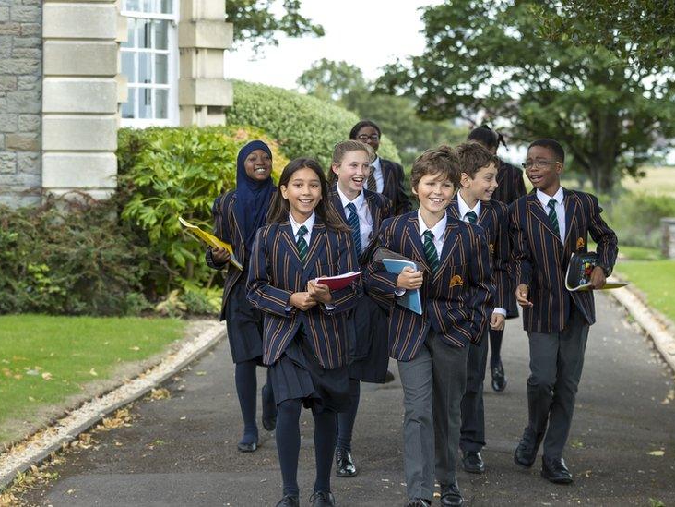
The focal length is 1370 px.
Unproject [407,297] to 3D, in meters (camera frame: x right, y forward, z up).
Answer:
(0.36, 7.08, -0.23)

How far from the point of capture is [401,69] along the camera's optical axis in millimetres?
35238

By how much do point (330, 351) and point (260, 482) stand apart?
50.4 inches

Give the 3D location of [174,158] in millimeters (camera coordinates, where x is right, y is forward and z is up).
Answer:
(-1889, 15899, 1102)

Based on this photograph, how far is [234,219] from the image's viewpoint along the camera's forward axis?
28.3ft

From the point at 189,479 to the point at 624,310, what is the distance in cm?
1140

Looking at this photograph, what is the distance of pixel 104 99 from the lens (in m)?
15.4

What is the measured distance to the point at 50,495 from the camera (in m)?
7.55

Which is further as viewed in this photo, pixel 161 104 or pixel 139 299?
pixel 161 104

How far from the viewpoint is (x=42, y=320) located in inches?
563

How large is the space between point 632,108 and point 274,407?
2596 cm

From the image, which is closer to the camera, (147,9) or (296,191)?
(296,191)

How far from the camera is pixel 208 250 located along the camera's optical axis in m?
8.62

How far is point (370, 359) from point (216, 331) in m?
7.36

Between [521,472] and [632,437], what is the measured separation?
171 centimetres

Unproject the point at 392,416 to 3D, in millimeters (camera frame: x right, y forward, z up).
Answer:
(395, 9856, -1169)

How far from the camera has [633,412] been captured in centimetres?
1068

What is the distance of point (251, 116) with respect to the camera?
824 inches

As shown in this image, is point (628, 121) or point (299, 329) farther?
point (628, 121)

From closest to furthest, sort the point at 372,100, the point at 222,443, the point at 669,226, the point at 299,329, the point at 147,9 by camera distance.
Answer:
1. the point at 299,329
2. the point at 222,443
3. the point at 147,9
4. the point at 669,226
5. the point at 372,100

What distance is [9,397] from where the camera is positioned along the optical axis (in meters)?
10.00

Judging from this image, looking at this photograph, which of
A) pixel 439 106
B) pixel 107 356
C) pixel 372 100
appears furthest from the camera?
pixel 372 100

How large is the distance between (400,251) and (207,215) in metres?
8.98
